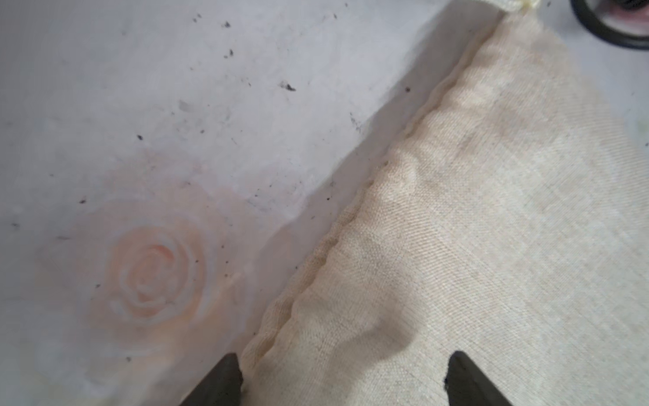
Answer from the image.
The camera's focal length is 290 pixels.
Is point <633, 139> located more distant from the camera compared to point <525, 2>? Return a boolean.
True

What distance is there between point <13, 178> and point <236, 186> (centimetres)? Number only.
7.4

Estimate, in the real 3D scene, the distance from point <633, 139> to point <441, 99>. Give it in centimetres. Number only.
11.0

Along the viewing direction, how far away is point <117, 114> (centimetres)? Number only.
11.5

